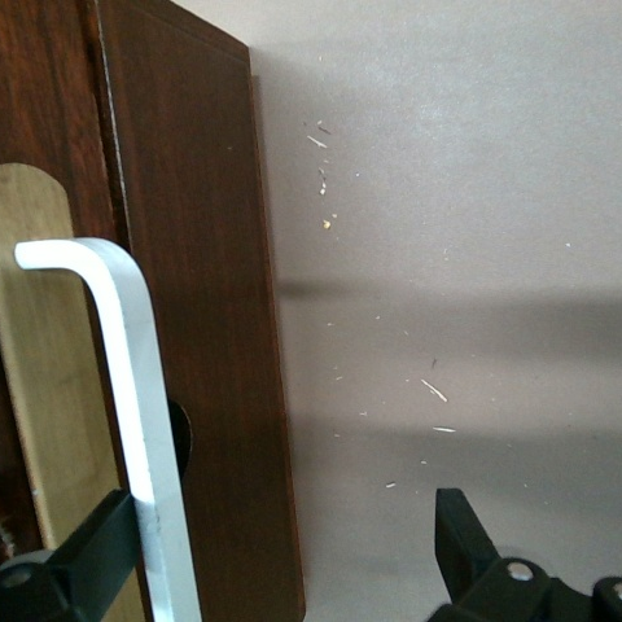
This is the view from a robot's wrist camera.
1. Please state the horizontal and vertical adjustment that aligns the gripper's axis with the white handle at x=135, y=426. [centimeters] Round it. Reply in plain English.
Needs 4 centimetres left and 4 centimetres up to point at the white handle at x=135, y=426.
